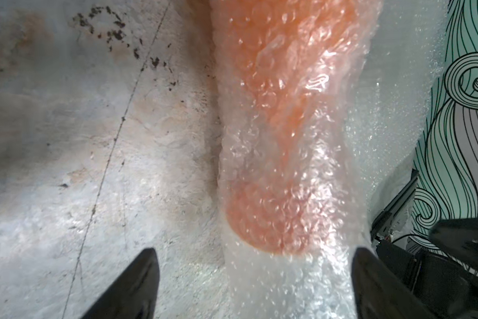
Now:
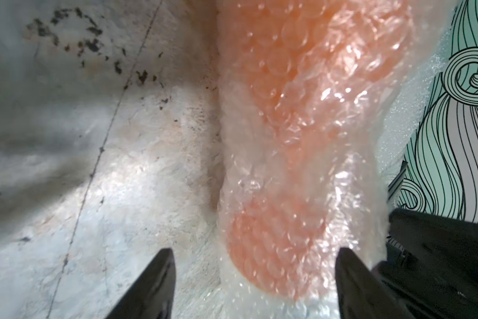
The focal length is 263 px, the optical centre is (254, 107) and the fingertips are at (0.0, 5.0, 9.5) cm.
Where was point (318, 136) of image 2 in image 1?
[291, 99]
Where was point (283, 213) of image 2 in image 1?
[275, 175]
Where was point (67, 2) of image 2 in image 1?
[100, 2]
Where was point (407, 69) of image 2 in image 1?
[352, 37]
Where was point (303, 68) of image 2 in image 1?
[269, 41]
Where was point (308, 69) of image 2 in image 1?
[272, 41]
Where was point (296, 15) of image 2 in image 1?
[261, 0]
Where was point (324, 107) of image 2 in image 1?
[291, 73]
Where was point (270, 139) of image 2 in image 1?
[251, 105]
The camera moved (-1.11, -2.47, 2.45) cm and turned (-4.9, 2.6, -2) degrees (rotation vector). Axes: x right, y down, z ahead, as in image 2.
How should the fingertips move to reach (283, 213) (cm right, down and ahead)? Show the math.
Same point in image 1: (275, 175)
Lens distortion: small
With the camera's turn undone = (275, 175) rotated by (4.9, -2.6, 2) degrees = (261, 152)
Parallax in y = 152 - 213 = -61 px
Pixels from centre = 152 - 107 = 45 px
Depth = (focal length * move down - pixels from centre * move ahead) / parallax = (263 * (-2.47) - 45 * 2.45) / (-61) = (-649.61 - 110.25) / (-61) = -759.86 / (-61) = 12.5 cm
Right of the camera ~ 1.4 cm
Down from the camera ~ 4.7 cm
Offset = (right, down, depth) - fingertips = (1.4, 4.7, 12.5) - (0.0, 5.0, 9.5) = (1.4, -0.3, 3.0) cm
Between the fingers? no
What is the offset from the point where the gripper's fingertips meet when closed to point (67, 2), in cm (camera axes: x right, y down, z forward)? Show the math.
Same point in image 1: (100, 2)
Lens distortion: small, but non-square pixels can throw off triangulation
Depth ~ 8.9 cm
Right of the camera ~ -6.3 cm
Down from the camera ~ -3.3 cm
Offset = (right, down, depth) - fingertips = (-6.3, -3.3, 8.9) - (0.0, 5.0, 9.5) = (-6.3, -8.3, -0.6) cm
Between the fingers? no
